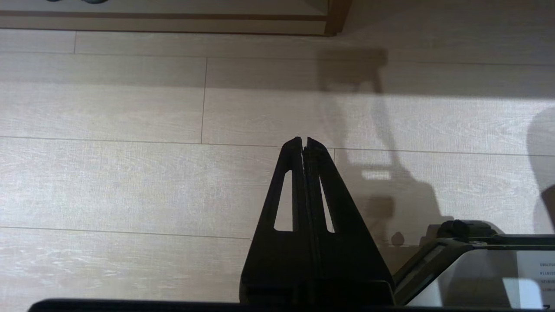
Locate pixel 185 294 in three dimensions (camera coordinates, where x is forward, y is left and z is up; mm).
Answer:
(592, 194, -282)

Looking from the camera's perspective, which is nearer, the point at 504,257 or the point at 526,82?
the point at 504,257

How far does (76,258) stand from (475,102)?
0.918m

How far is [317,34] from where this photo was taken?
614 mm

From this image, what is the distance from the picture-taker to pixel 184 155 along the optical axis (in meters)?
0.618

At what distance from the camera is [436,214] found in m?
0.582

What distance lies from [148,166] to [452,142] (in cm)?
65.1

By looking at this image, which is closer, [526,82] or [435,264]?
[435,264]

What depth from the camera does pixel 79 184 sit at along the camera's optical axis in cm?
62.0

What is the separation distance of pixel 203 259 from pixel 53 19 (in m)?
0.605

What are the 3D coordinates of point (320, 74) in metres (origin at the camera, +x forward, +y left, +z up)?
(0.615, -0.092, 0.184)

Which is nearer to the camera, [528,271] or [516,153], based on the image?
[528,271]

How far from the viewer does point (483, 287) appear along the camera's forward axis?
1.120 feet

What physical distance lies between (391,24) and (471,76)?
0.203m

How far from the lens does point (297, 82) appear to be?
617 millimetres

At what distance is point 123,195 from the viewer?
0.615 metres

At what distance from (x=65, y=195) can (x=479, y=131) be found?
35.40 inches

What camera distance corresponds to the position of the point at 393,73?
1.989 ft

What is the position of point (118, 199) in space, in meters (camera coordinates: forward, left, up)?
(0.614, 0.346, -0.086)

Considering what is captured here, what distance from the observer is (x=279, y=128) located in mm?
611

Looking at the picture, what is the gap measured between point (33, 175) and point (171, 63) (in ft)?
1.292
